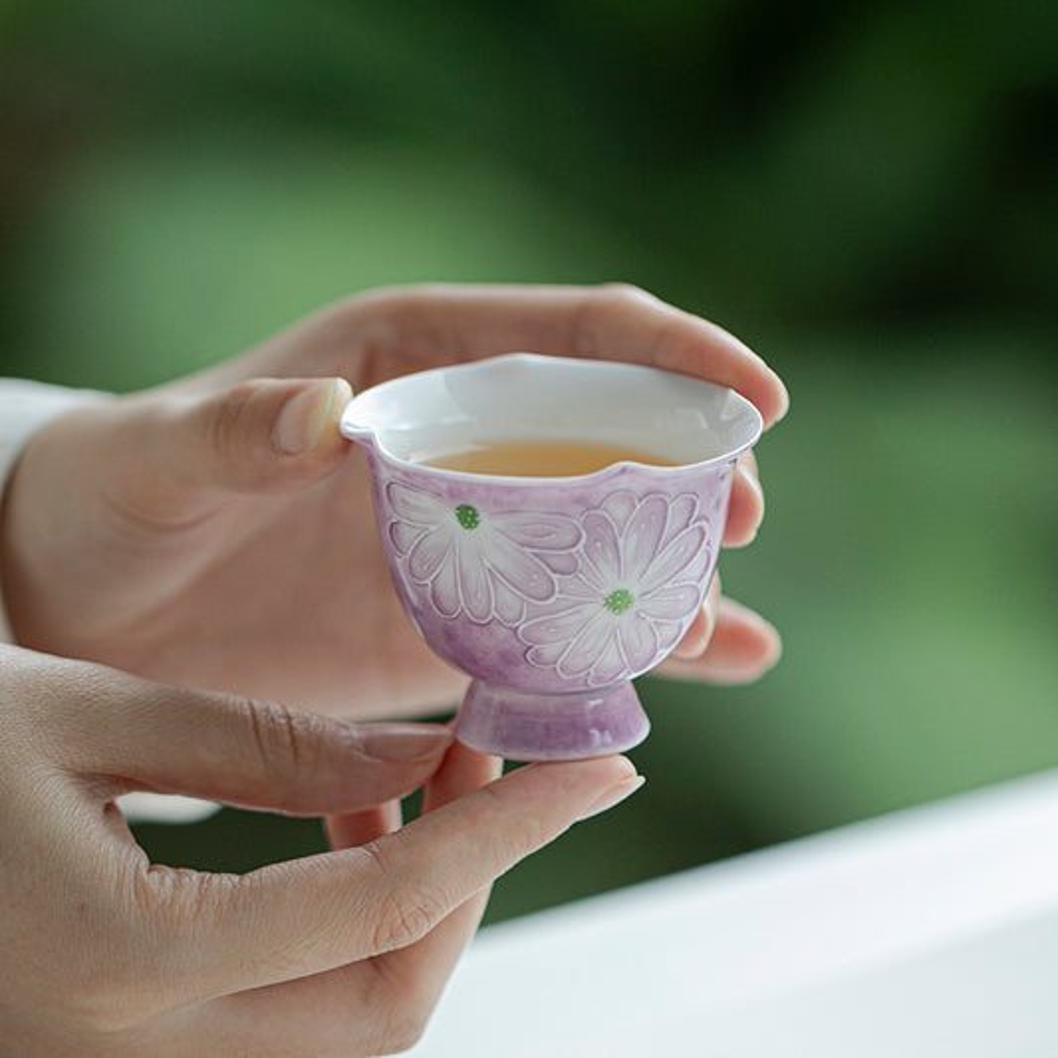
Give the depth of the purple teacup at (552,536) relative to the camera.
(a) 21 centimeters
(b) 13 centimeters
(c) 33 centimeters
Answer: (c) 33 centimeters
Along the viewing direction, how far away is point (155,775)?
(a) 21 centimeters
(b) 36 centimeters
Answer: (b) 36 centimeters
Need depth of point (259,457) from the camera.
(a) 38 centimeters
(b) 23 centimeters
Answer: (a) 38 centimeters
